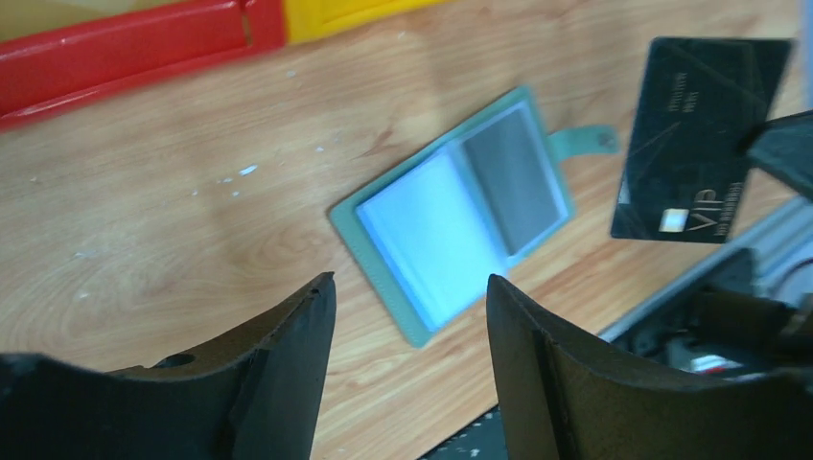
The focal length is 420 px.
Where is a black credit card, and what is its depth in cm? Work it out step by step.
Pixel: (705, 144)
Edges: (678, 241), (722, 38)
Span in the image = √((722 - 678)² + (241 - 38)²) = 208 px
Physical span ≈ 8.3 cm
Distance from the camera = focal length × physical span / span in the image = 420 × 8.3 / 208 = 16.8 cm
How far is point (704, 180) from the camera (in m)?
0.174
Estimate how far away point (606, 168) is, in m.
0.326
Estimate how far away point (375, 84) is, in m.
0.233
